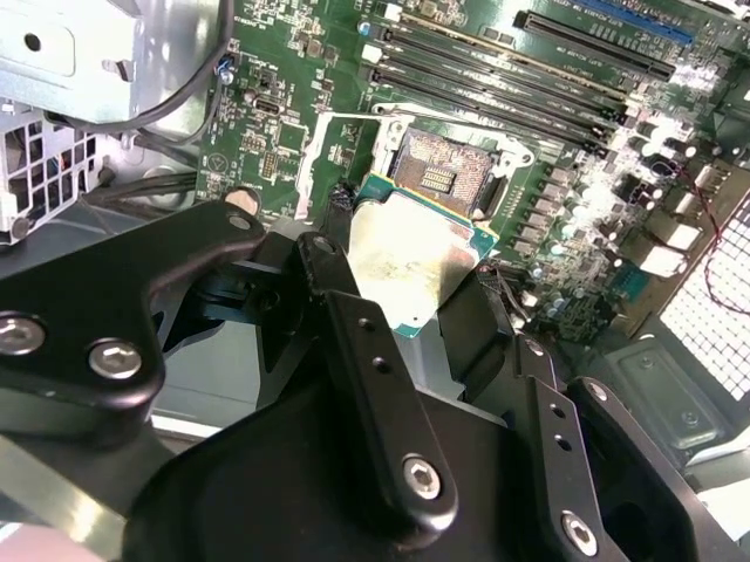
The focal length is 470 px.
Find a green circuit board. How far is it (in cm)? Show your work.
Pixel: (571, 79)
Endpoints: (236, 18), (672, 184)
Apparent size = sqrt((672 - 236)^2 + (184 - 18)^2) = 467 px
Actual size: about 27.7 cm
Distance = focal length * actual size / apparent size = 470 * 27.7 / 467 = 27.9 cm
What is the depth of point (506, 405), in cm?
10.1
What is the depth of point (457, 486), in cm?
7.4
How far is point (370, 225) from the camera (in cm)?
14.4
